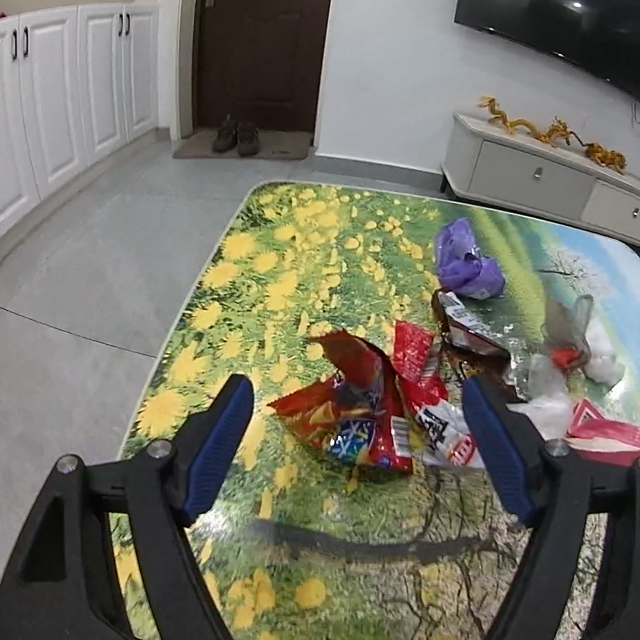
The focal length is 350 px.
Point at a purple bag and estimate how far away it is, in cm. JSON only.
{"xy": [465, 272], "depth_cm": 26.4}
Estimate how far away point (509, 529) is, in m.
0.144
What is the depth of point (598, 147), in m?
1.269
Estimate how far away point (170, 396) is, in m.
0.183
